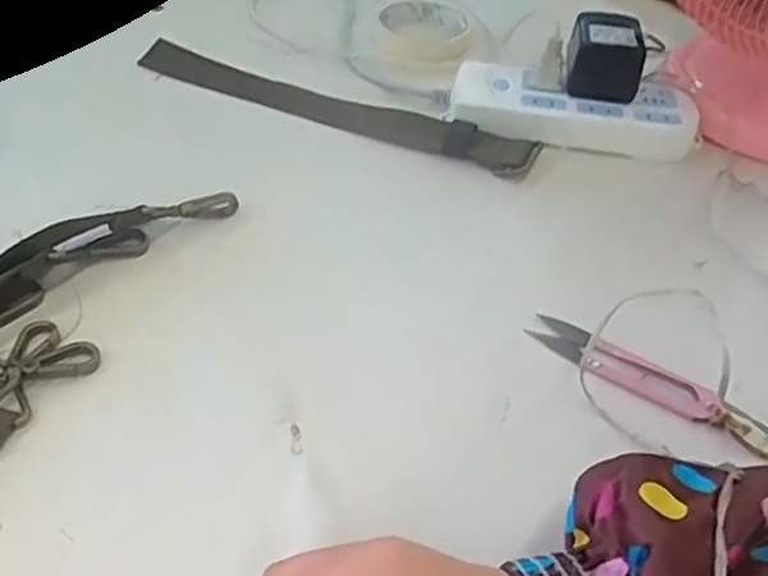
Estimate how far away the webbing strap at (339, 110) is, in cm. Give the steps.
Edges: (148, 52), (532, 165)
Actual size ≈ 31.4 cm
Size in the image = √((532 − 148)² + (165 − 52)²) = 400 px
Focal length ≈ 720 px
Depth = focal length × actual size ÷ size in the image = 720 × 31.4 ÷ 400 = 56.5 cm
